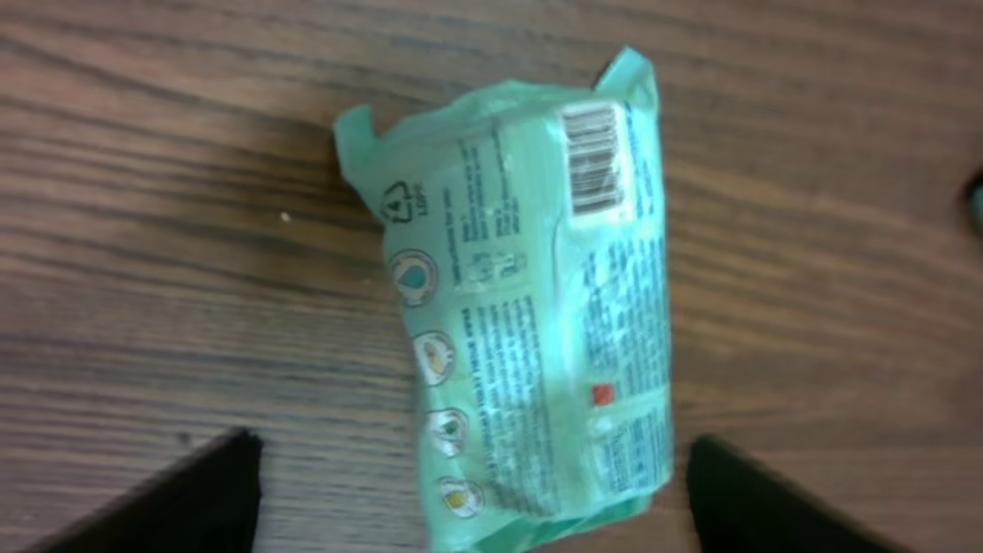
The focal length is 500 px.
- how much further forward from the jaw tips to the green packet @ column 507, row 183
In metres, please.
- 0.037 m
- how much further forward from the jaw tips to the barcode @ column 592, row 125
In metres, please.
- 0.046 m
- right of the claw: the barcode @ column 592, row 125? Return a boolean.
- true
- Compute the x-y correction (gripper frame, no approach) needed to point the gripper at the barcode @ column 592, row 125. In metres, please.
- 0.024 m to the right and 0.055 m up
